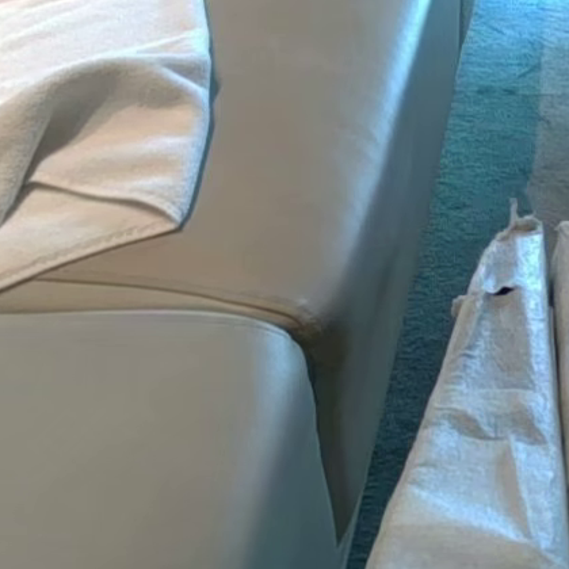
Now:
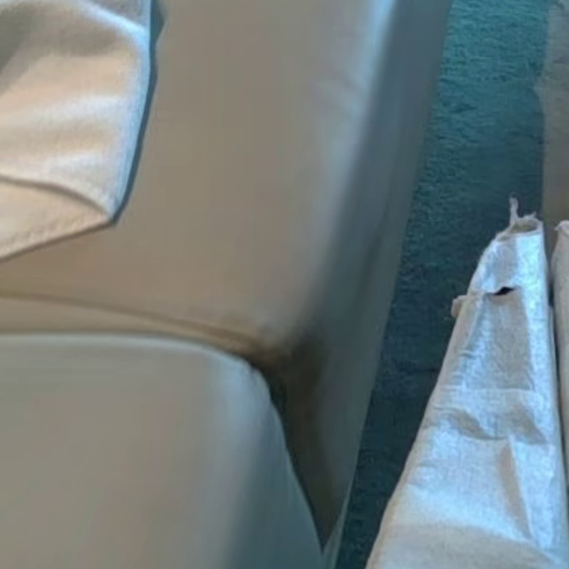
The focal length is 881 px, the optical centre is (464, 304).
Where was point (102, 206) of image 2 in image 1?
[171, 216]
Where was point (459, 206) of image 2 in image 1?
[457, 288]
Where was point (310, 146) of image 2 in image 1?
[339, 179]
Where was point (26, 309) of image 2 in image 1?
[107, 292]
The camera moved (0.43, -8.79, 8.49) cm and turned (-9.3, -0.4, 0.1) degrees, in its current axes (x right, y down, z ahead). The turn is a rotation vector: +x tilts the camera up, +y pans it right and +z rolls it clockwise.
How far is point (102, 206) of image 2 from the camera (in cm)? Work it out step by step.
Match in image 1: (171, 216)
Lens distortion: small
Without the rotation = (171, 216) rotated by (9.3, 0.4, -0.1) degrees = (169, 69)
Parallax in y = 69 − 206 = -137 px
Pixels from centre = 69 − 304 = -235 px
Depth = (focal length × move down − pixels from centre × move ahead) / parallax = (881 × (-8.79) − (-235) × 8.49) / (-137) = (-7743.99 − (-1995.15)) / (-137) = -5748.84 / (-137) = 42.0 cm
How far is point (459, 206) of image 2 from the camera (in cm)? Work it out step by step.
Match in image 1: (457, 288)
Lens distortion: small
Without the rotation = (457, 288) rotated by (9.3, 0.4, -0.1) degrees = (463, 143)
Parallax in y = 143 − 206 = -63 px
Pixels from centre = 143 − 304 = -161 px
Depth = (focal length × move down − pixels from centre × move ahead) / parallax = (881 × (-8.79) − (-161) × 8.49) / (-63) = (-7743.99 − (-1366.89)) / (-63) = -6377.1 / (-63) = 101.2 cm
